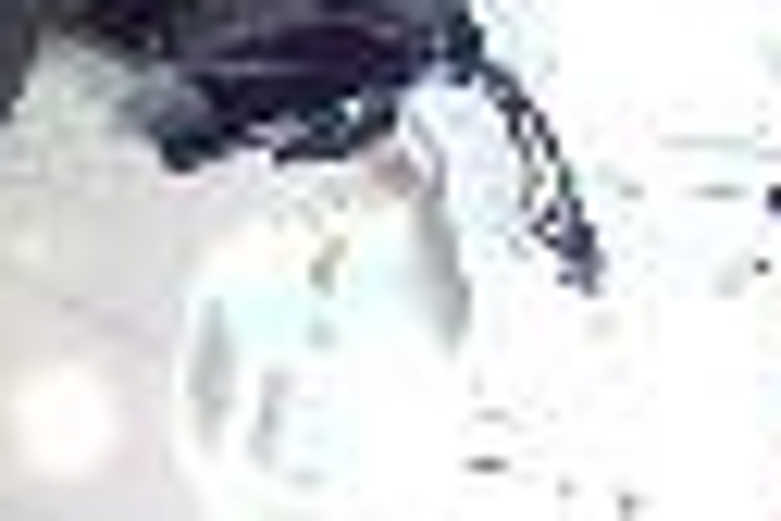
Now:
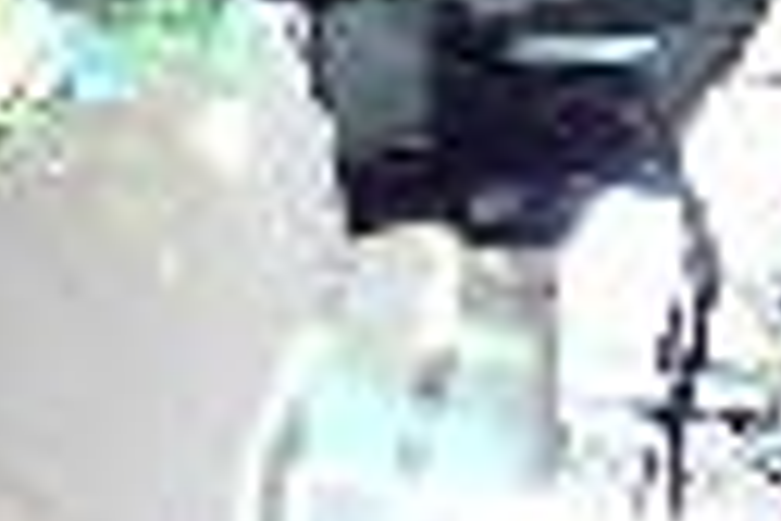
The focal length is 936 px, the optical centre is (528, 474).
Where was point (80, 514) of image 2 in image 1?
[128, 318]
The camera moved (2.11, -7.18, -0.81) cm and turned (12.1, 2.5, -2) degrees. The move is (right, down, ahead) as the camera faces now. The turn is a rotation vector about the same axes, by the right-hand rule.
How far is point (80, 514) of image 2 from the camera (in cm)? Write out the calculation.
In image 1: (128, 318)
Lens distortion: too large to triangulate
Depth ≈ 247.5 cm
